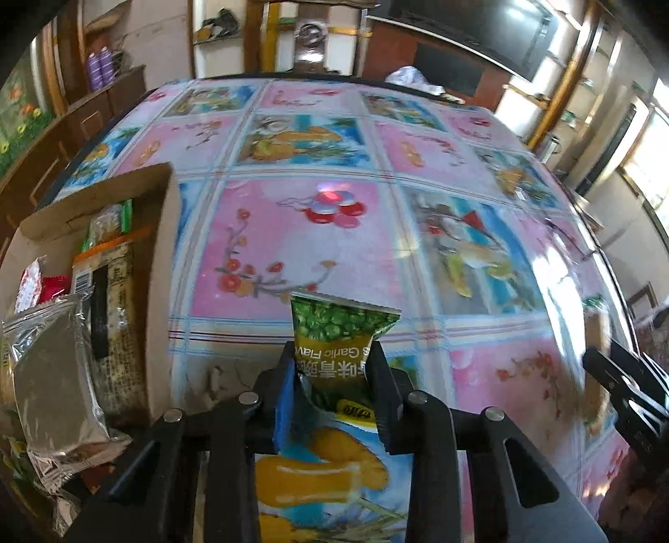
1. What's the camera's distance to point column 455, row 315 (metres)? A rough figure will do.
0.15 metres
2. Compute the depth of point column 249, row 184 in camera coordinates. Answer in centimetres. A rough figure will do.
19 centimetres
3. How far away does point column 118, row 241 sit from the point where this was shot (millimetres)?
124 millimetres
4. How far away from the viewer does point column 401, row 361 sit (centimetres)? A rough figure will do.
13 centimetres
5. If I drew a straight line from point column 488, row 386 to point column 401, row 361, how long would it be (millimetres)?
64 millimetres
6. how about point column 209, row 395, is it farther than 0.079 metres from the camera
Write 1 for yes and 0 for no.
1
